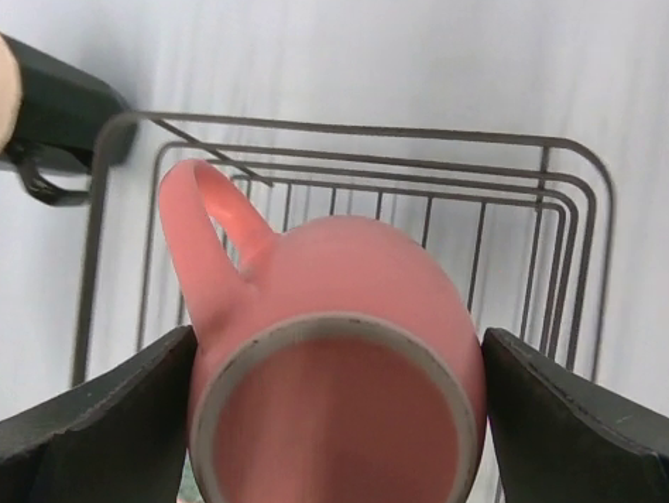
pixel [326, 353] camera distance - 10.4 centimeters
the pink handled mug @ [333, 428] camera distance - 10.6 centimeters
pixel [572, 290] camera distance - 29.7 centimeters
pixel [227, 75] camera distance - 39.5 centimeters
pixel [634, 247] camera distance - 28.6 centimeters
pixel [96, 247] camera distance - 29.7 centimeters
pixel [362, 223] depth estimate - 15.7 centimeters
